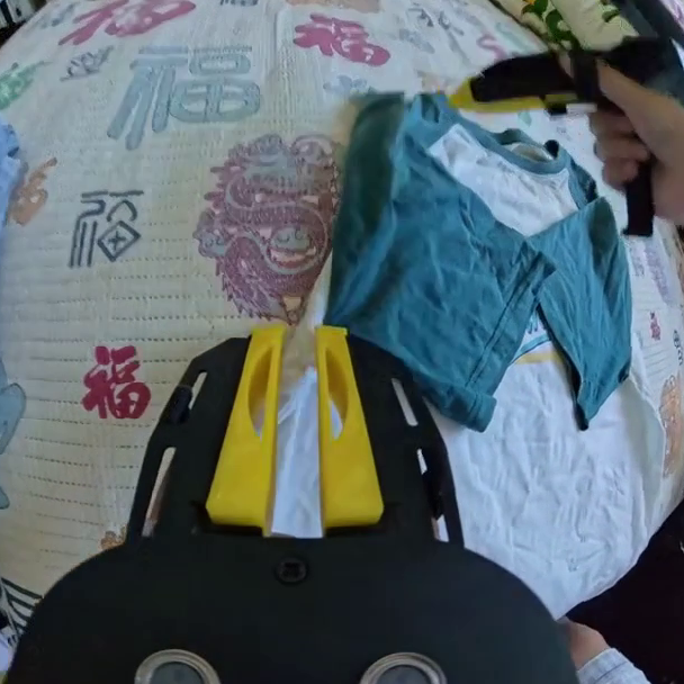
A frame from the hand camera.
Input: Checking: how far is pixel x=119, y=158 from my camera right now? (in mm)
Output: 152 mm.
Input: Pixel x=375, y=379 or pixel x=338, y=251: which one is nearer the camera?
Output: Pixel x=375, y=379.
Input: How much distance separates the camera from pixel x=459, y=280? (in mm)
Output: 199 mm.
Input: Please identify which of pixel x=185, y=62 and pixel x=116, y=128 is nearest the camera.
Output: Pixel x=116, y=128.
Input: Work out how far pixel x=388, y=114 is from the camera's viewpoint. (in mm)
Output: 200 mm.
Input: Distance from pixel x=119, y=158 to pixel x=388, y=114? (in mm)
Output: 198 mm.
